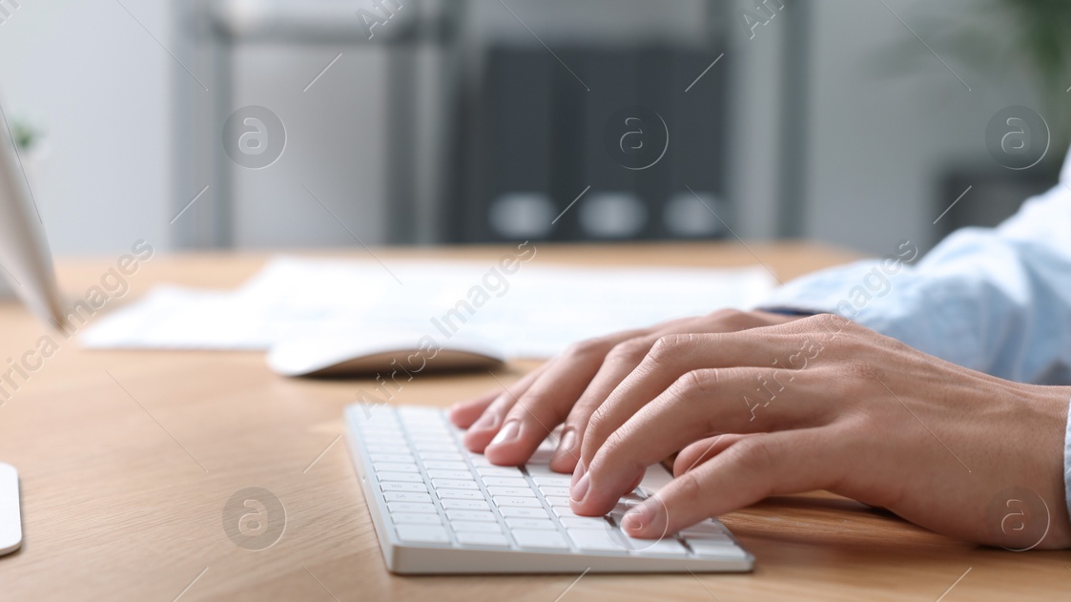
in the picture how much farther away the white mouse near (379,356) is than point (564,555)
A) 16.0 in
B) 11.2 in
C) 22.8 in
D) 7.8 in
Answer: B)
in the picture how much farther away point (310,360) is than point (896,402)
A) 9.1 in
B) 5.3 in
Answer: A)
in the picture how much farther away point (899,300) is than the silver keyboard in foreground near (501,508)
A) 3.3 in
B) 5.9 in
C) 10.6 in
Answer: B)
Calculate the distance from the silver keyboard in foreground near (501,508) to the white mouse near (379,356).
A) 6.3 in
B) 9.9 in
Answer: B)
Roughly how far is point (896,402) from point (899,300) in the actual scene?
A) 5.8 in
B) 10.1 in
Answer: A)
